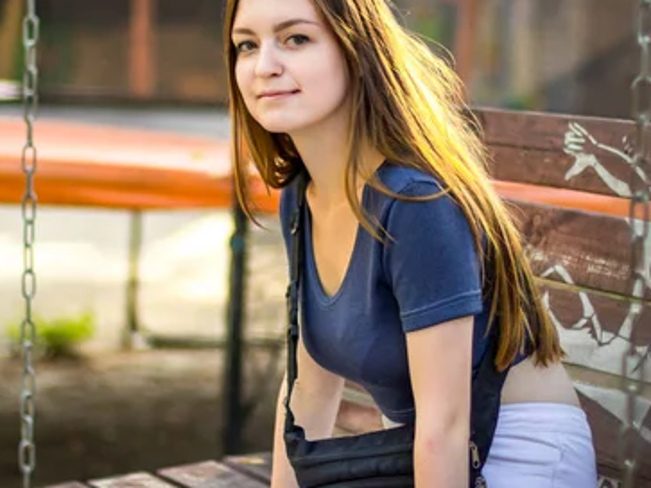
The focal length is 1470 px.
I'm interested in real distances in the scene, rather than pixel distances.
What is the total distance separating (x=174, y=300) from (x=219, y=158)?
2.81 m

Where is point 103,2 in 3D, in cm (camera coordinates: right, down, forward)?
(-153, -166, 1009)

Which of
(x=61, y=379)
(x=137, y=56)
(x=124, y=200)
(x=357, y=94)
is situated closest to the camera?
(x=357, y=94)

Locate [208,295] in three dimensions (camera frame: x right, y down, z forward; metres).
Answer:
(-0.64, 0.28, 8.06)

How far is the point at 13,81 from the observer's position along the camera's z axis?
945 cm

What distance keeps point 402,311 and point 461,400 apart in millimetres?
145

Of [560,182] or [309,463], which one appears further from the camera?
[560,182]

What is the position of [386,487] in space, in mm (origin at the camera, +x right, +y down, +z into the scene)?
(85, 337, 2036)

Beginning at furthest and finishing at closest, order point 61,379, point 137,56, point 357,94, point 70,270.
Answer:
1. point 137,56
2. point 70,270
3. point 61,379
4. point 357,94

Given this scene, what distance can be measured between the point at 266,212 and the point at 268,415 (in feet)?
3.88

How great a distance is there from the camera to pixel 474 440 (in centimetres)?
204

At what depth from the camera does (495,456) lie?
2.08 m

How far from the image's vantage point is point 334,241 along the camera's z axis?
215cm

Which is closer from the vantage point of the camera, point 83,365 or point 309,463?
point 309,463

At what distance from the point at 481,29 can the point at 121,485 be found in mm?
8724

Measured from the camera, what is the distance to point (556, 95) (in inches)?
434

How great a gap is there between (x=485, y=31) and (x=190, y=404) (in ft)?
19.8

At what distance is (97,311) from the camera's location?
7575mm

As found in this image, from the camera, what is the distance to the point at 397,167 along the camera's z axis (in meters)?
2.06

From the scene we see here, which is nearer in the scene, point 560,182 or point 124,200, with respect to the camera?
point 560,182

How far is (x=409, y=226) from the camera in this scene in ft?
6.51

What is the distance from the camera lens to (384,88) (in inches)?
83.1

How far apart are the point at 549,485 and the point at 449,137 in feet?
1.70
